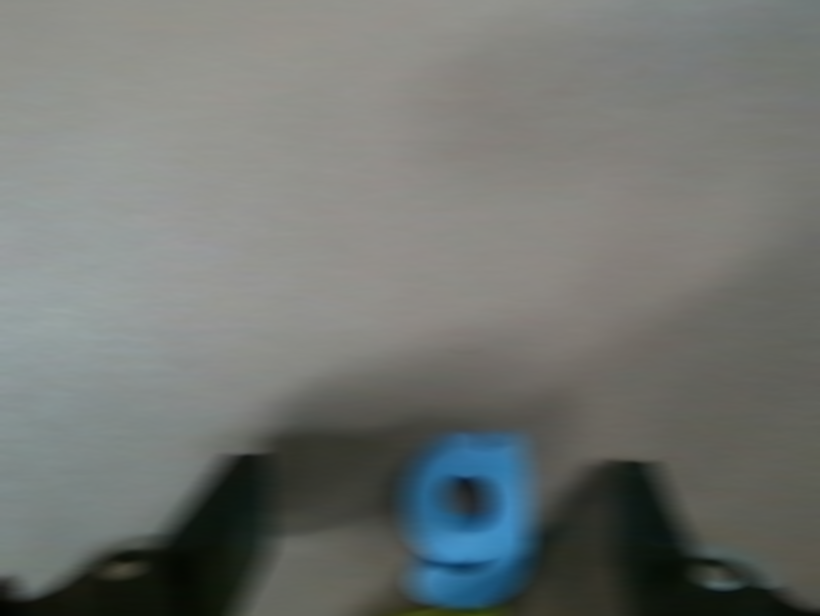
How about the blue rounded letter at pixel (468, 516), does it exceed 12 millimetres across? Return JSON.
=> {"answer": true}
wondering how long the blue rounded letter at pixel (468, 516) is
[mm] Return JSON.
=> {"answer_mm": 34}
